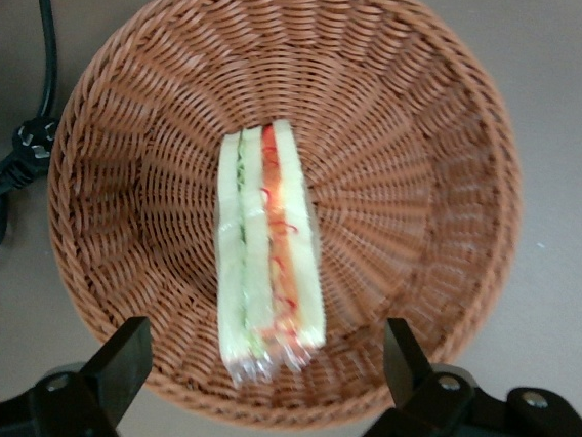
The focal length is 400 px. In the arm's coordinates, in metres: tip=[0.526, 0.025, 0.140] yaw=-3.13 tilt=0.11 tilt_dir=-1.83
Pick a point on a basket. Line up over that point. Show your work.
Basket: at (431, 130)
Where the gripper would land: (272, 306)
Gap right in the picture ≈ 0.110 m
Gap up in the picture ≈ 0.089 m
Picture right, in the arm's axes = (cos(yaw), sin(yaw)) = (cos(-3.13), sin(-3.13)) = (-1.000, -0.012)
Picture up, in the arm's axes = (-sin(yaw), cos(yaw)) = (0.012, -1.000)
Move = gap right × picture right + gap up × picture up = 0.110 × (-1.000, -0.012) + 0.089 × (0.012, -1.000) = (-0.109, -0.090) m
Target = tip + move = (0.526, 0.025) + (-0.109, -0.090) = (0.417, -0.065) m
Length of the move = √((-0.109)² + (-0.090)²) = 0.141 m
Lined up before moving (within 0.02 m)? 0.141 ≥ 0.02, so no
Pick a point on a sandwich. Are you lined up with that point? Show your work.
Sandwich: at (271, 253)
Where the gripper would land: (272, 306)
Gap right in the picture ≈ -0.001 m
Gap up in the picture ≈ 0.020 m
Picture right, in the arm's axes = (cos(yaw), sin(yaw)) = (cos(-3.13), sin(-3.13)) = (-1.000, -0.012)
Picture up, in the arm's axes = (-sin(yaw), cos(yaw)) = (0.012, -1.000)
Move = gap right × picture right + gap up × picture up = -0.001 × (-1.000, -0.012) + 0.020 × (0.012, -1.000) = (0.001, -0.020) m
Target = tip + move = (0.526, 0.025) + (0.001, -0.020) = (0.527, 0.005) m
Length of the move = √(0.001² + (-0.020)²) = 0.02002 m
Lined up (within 0.02 m)? 0.02002 ≥ 0.02, so no
